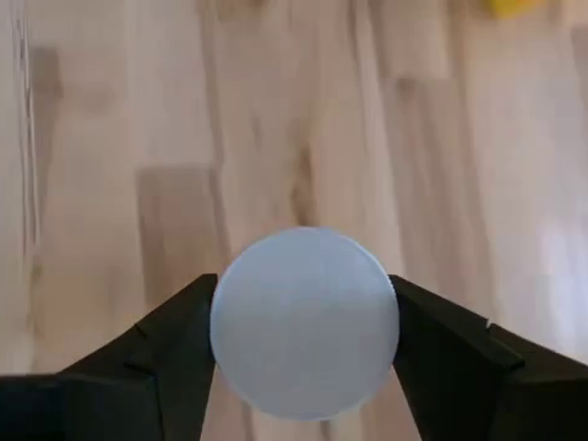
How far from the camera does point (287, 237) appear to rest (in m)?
0.09

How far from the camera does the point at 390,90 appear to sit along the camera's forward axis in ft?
0.73

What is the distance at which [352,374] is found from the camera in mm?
88

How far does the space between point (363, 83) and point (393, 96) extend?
0.061 ft

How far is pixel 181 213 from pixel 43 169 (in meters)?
0.07

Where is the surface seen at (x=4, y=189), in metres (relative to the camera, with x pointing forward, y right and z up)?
(0.170, -0.130, 0.014)

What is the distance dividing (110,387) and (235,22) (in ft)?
0.66

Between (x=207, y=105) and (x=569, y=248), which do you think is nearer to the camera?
(x=207, y=105)

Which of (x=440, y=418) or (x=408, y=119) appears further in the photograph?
(x=408, y=119)

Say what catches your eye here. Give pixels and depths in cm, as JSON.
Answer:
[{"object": "held bottle", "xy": [305, 321], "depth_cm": 8.9}]

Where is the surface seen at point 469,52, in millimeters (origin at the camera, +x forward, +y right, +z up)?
(237, 101, 98)

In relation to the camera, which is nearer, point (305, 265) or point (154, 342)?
point (154, 342)

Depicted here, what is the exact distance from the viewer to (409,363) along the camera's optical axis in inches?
3.50

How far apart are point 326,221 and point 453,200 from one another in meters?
0.07

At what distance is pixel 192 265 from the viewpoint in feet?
0.61

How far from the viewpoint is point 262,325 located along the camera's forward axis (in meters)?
0.09

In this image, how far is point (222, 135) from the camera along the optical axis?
0.20 m

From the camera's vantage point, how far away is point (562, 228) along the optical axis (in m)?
0.24
